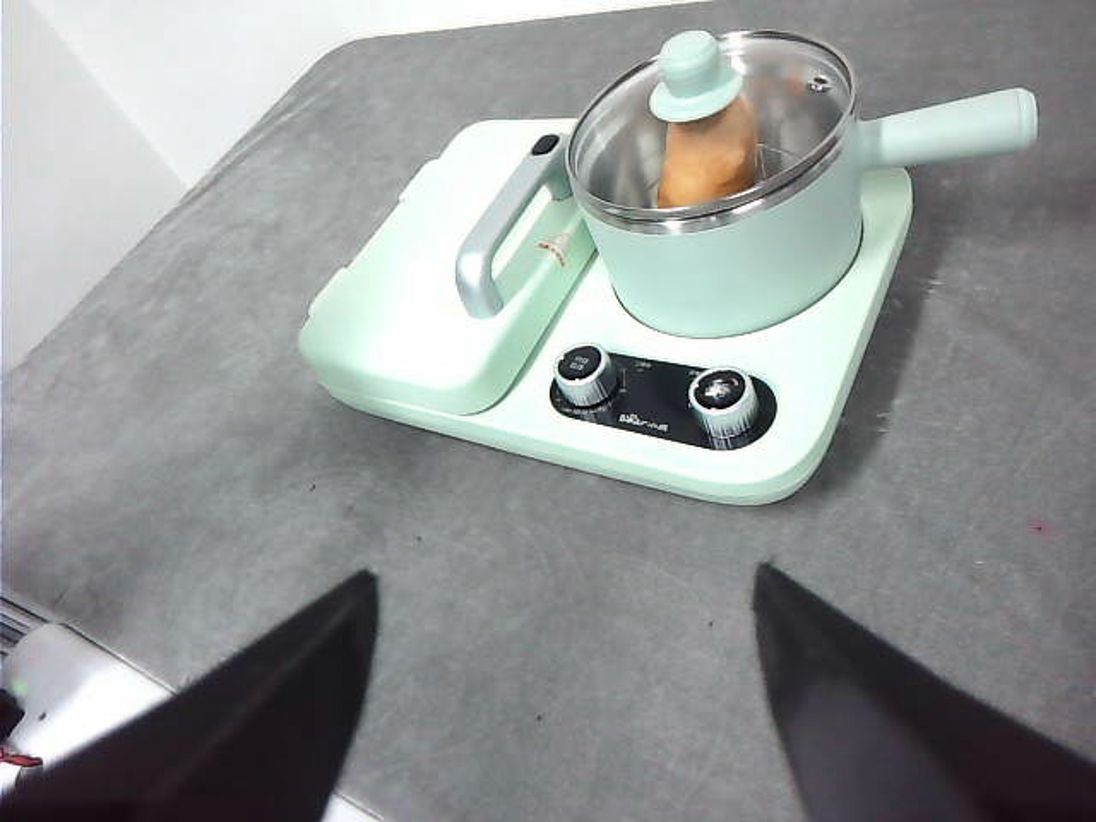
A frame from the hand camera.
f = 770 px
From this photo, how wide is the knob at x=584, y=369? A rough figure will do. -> ~3 centimetres
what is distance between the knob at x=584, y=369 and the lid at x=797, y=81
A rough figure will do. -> ~19 centimetres
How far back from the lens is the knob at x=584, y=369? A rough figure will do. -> ~44 centimetres
